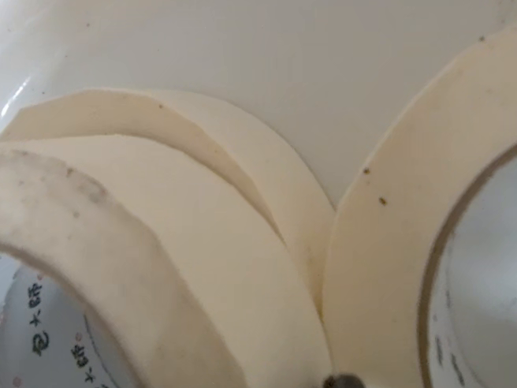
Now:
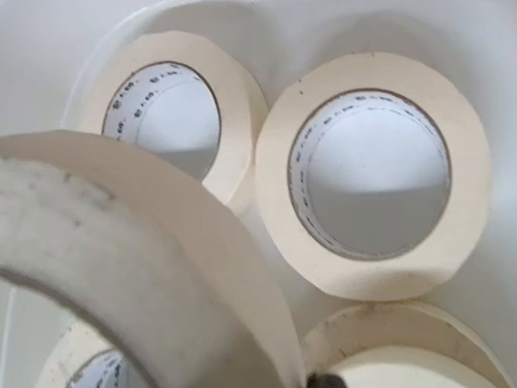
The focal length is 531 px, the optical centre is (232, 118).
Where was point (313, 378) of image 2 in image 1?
on the gripper
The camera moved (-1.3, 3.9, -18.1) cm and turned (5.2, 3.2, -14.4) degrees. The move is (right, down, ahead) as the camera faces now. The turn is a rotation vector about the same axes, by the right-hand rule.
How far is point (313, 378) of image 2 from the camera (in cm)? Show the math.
In image 1: it moves with the camera, so can't triangulate
Depth by eye ≈ 9.3 cm
